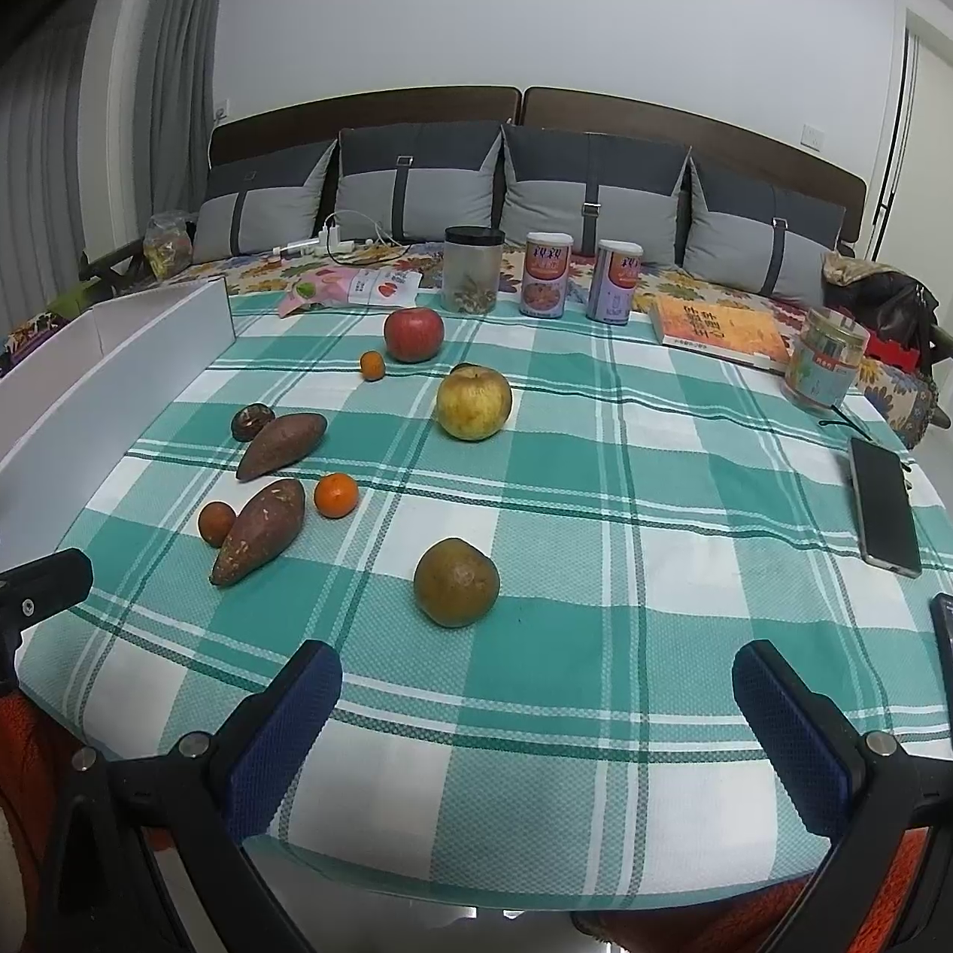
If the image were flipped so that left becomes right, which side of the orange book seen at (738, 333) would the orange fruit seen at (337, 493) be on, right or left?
Right.
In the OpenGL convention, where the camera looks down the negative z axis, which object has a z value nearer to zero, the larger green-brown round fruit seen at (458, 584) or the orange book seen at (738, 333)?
The larger green-brown round fruit.
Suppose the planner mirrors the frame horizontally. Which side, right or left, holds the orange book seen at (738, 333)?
Left.
